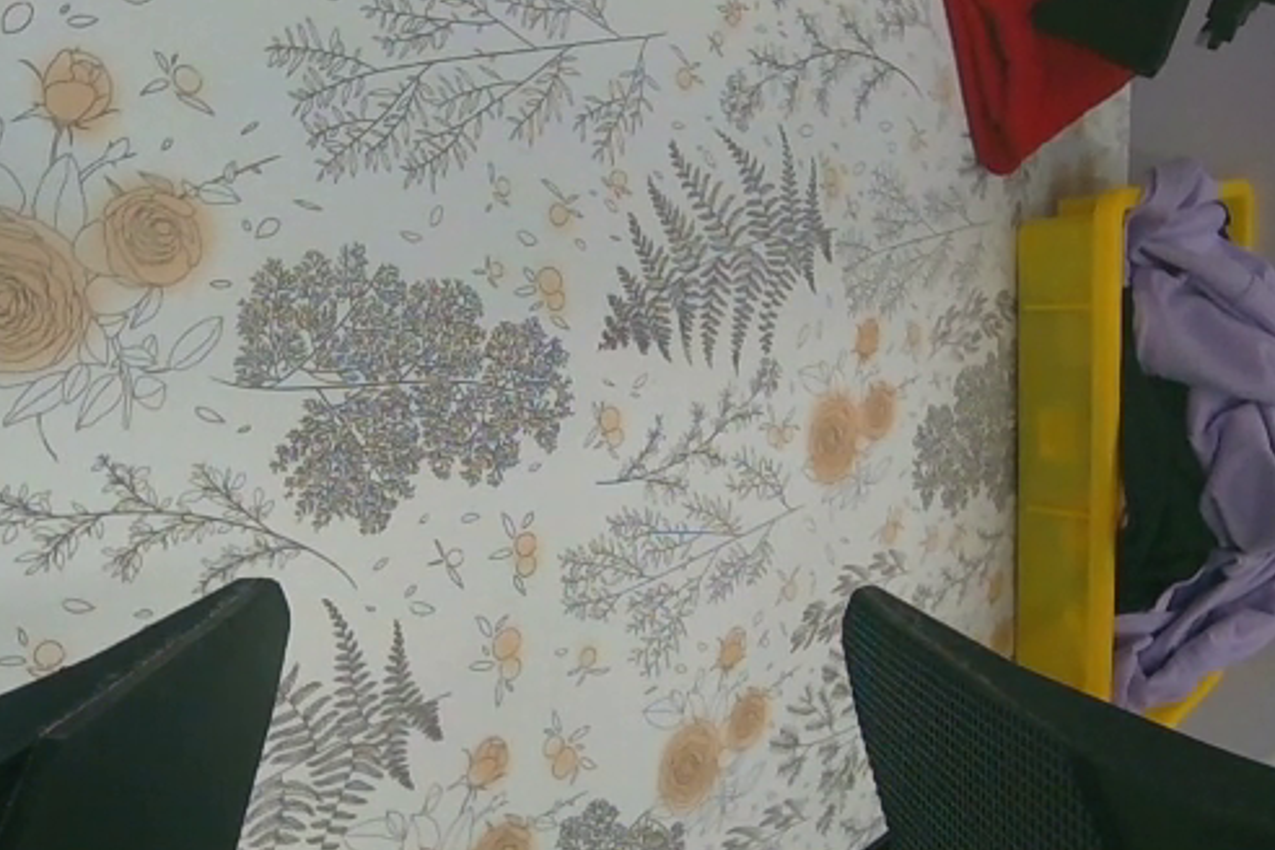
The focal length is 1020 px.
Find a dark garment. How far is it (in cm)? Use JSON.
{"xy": [1164, 545], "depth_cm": 60.1}
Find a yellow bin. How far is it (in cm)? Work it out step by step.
Pixel: (1071, 255)
Endpoints: (1020, 437), (1118, 443)
Span in pixels = √((1118 − 1020)² + (443 − 437)²) = 98 px
Physical span ≈ 5.7 cm
Distance from the camera = focal length × physical span ÷ span in pixels = 1020 × 5.7 ÷ 98 = 59.3 cm
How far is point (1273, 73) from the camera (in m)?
0.672
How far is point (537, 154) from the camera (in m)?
0.358
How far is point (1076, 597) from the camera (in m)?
0.613
